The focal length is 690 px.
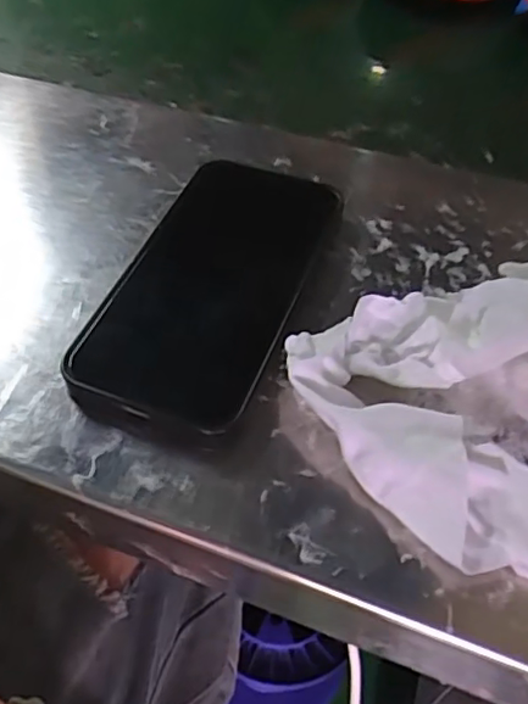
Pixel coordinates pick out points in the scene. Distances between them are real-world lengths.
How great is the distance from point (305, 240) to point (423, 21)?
0.389 m

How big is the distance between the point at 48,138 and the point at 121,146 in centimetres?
4.4

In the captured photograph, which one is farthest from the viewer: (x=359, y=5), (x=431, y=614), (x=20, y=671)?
(x=359, y=5)

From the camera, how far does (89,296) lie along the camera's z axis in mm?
295

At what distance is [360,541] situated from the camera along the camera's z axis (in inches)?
9.06

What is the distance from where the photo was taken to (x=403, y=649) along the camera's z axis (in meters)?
0.233

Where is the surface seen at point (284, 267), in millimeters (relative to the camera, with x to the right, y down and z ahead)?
(8, -35, 285)

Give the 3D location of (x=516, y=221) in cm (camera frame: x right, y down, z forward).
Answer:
(12.1, -6.4, 34.2)

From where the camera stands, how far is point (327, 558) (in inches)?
8.88

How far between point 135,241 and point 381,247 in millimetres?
114

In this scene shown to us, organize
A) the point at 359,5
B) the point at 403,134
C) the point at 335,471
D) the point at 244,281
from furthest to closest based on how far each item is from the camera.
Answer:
1. the point at 359,5
2. the point at 403,134
3. the point at 244,281
4. the point at 335,471

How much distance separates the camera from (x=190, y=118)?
38.1cm

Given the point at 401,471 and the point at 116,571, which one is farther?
the point at 116,571

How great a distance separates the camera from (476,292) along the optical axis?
0.255 metres

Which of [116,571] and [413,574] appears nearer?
[413,574]

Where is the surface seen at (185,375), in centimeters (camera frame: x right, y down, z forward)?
(-2.9, 0.9, 25.5)

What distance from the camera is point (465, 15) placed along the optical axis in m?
0.586

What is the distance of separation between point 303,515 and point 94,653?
168 millimetres

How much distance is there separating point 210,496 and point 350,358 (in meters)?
0.075

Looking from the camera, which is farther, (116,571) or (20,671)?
(116,571)

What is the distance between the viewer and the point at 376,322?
0.275 m

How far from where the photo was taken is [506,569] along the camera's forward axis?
0.227 m

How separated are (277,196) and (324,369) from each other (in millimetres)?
106
